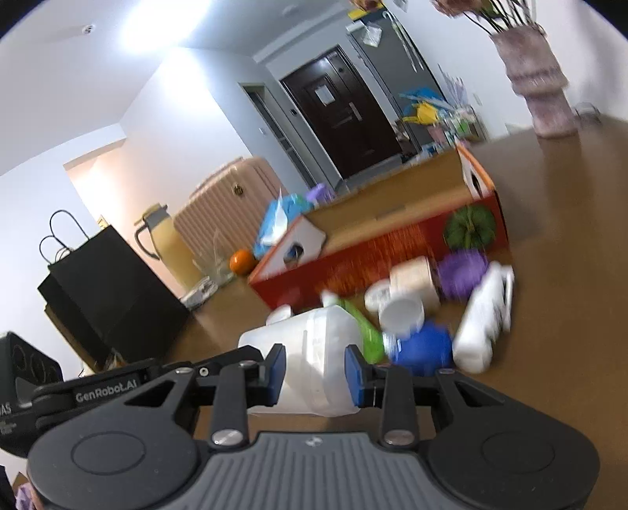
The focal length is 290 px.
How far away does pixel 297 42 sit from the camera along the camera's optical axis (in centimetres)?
349.4

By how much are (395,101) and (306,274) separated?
115.10 inches

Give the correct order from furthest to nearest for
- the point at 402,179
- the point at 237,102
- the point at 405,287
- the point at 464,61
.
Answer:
the point at 237,102 → the point at 464,61 → the point at 402,179 → the point at 405,287

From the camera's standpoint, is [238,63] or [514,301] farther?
[238,63]

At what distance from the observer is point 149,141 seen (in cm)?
279.7

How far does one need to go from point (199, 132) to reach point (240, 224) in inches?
104.21

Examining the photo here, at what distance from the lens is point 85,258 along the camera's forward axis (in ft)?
1.631

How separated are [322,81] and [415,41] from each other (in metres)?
2.361

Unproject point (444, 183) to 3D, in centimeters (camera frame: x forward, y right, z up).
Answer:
(44.1, 22.0, 17.1)

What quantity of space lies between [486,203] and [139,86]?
147.20 inches

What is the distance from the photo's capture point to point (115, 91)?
6.720ft

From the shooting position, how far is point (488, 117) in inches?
53.26

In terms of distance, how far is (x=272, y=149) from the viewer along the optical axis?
3151mm

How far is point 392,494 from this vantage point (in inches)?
1.55

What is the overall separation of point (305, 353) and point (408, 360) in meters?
0.100

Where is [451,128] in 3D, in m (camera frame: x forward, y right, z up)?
(1.677, 0.958, 1.084)

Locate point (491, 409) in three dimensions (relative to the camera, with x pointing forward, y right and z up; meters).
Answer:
(0.061, 0.046, -0.033)

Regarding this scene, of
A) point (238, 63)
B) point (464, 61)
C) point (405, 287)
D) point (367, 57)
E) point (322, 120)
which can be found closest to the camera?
point (405, 287)

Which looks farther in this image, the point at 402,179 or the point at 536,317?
the point at 402,179

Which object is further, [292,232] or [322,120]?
[322,120]

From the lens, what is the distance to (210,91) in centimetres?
238.6

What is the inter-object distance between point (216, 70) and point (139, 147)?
1334 millimetres

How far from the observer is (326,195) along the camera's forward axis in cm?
70.9
